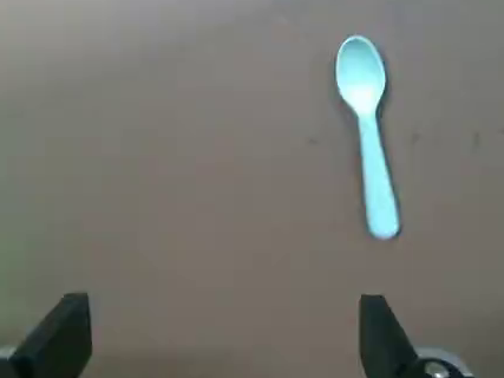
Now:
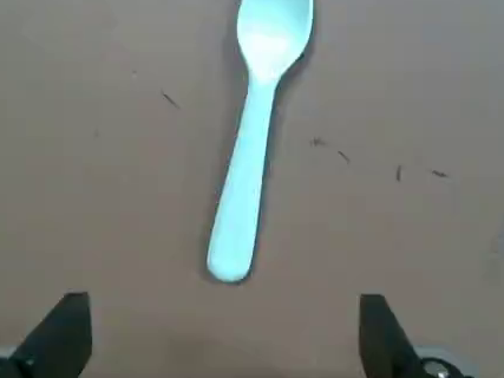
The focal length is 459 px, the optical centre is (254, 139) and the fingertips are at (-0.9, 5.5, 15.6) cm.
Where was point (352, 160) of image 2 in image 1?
[442, 140]
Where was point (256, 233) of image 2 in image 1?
[396, 205]
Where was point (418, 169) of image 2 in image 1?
[490, 131]
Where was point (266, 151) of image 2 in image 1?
[383, 153]
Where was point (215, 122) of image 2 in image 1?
[341, 145]
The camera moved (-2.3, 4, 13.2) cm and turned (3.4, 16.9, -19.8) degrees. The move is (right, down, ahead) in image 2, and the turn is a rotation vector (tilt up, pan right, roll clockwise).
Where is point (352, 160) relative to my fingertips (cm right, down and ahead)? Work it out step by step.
In image 1: (442, 140)
Lens distortion: small
Corrected for the turn = (442, 140) rotated by (-3.4, -16.9, 19.8) degrees = (285, 203)
Disparity in x = 285 − 352 = -67 px
Pixels from centre = 285 − 254 = 31 px
Depth = (focal length × move right − pixels from centre × move ahead) ÷ disparity = (459 × (-2.3) − 31 × 13.2) ÷ (-67) = (-1055.7 − 409.2) ÷ (-67) = -1464.9 ÷ (-67) = 21.9 cm
Right of the camera = (x − centre x) × depth ÷ focal length = (352 − 254) × 21.9 ÷ 459 = 4.7 cm
Down from the camera = (y − centre y) × depth ÷ focal length = (160 − 139) × 21.9 ÷ 459 = 1.0 cm
From the fingertips = (right, down, depth) − fingertips = (4.7, 1.0, 21.9) − (-0.9, 5.5, 15.6) = (5.6, -4.5, 6.3) cm
Is that point where the fingertips would close? no
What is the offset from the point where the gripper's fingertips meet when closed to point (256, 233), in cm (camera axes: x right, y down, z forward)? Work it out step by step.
In image 1: (396, 205)
Lens distortion: small
Corrected for the turn = (396, 205) rotated by (-3.4, -16.9, 19.8) degrees = (226, 250)
Disparity in x = 226 − 256 = -30 px
Pixels from centre = 226 − 254 = -28 px
Depth = (focal length × move right − pixels from centre × move ahead) ÷ disparity = (459 × (-2.3) − (-28) × 13.2) ÷ (-30) = (-1055.7 − (-369.6)) ÷ (-30) = -686.1 ÷ (-30) = 22.9 cm
Right of the camera = (x − centre x) × depth ÷ focal length = (256 − 254) × 22.9 ÷ 459 = 0.1 cm
Down from the camera = (y − centre y) × depth ÷ focal length = (233 − 139) × 22.9 ÷ 459 = 4.7 cm
From the fingertips = (right, down, depth) − fingertips = (0.1, 4.7, 22.9) − (-0.9, 5.5, 15.6) = (1.0, -0.8, 7.3) cm
Is that point where the fingertips would close? no
